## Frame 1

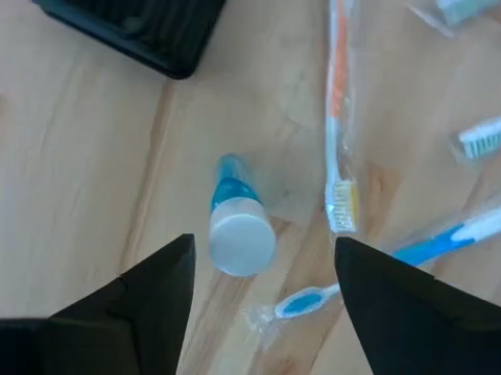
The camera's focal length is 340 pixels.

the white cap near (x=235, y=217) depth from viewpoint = 10 cm
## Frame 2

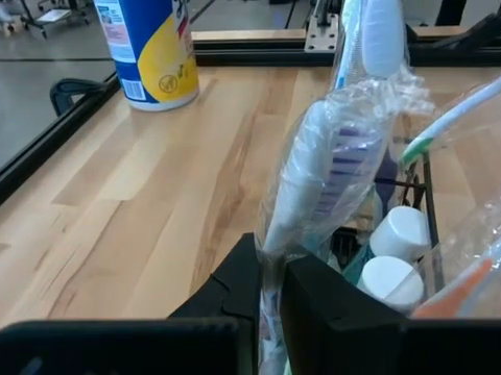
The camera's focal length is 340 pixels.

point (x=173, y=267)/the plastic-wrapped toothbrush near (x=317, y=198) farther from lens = Point (x=173, y=267)
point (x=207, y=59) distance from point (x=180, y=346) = 61 cm
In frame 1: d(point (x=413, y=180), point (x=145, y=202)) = 15 cm
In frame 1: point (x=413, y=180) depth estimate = 20 cm
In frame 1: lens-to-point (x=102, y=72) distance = 17 cm
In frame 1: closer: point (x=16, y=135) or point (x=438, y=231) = Point (x=16, y=135)
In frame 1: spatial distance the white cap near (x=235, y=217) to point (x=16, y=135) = 15 cm
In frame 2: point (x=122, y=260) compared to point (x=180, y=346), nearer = Point (x=180, y=346)
